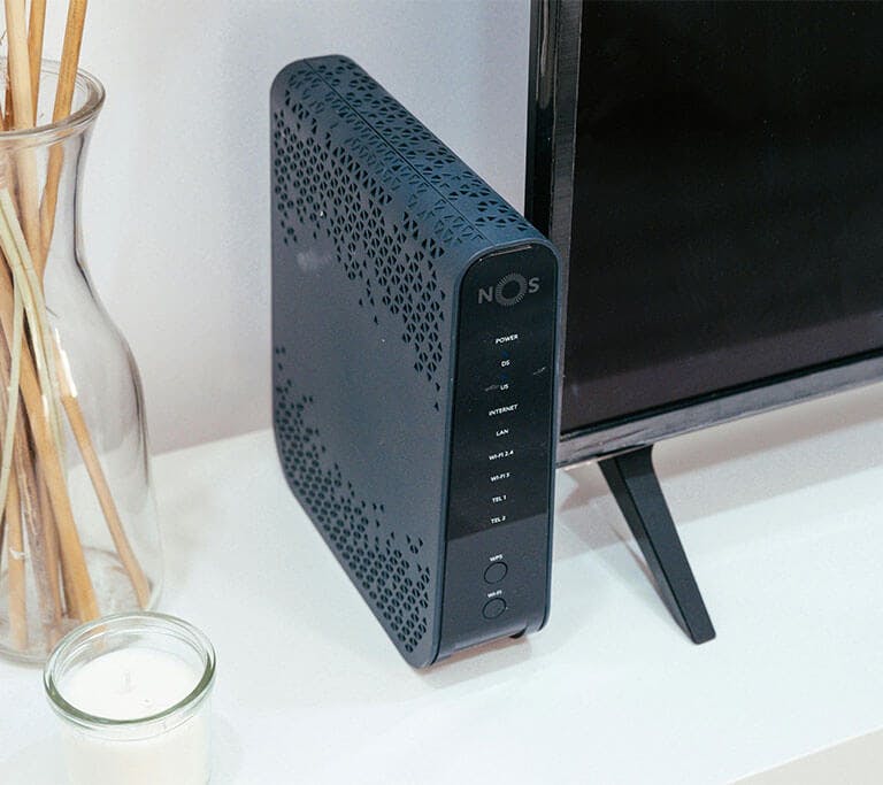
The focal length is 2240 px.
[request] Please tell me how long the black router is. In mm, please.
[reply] 243
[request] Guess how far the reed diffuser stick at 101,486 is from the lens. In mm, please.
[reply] 939
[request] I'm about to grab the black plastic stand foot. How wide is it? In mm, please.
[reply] 17
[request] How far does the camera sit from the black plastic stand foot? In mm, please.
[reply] 987
